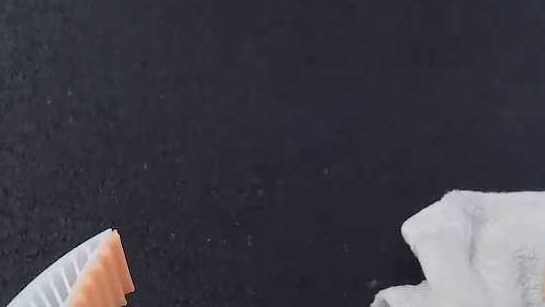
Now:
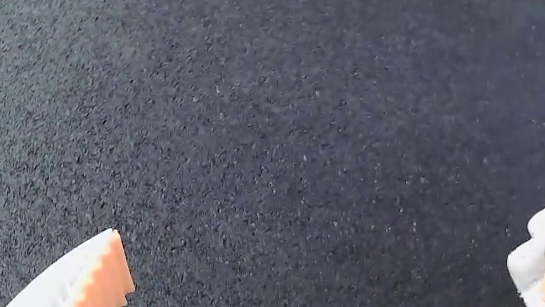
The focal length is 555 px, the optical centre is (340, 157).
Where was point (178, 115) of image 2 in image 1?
[33, 119]
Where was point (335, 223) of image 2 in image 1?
[172, 233]
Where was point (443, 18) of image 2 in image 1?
[298, 17]
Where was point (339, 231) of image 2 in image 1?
[176, 241]
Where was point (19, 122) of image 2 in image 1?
out of view
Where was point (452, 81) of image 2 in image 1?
[299, 86]
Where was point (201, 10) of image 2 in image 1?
[62, 7]
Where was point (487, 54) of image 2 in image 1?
[340, 57]
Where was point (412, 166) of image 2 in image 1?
[250, 176]
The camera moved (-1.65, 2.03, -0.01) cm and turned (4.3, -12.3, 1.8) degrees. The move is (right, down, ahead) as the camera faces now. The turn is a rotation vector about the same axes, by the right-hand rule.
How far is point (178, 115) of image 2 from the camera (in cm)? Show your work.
In image 1: (33, 119)
Lens distortion: too large to triangulate
Depth by eye ≈ 21.7 cm
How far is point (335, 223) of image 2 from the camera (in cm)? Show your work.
In image 1: (172, 233)
Lens distortion: too large to triangulate
Depth by eye ≈ 20.1 cm
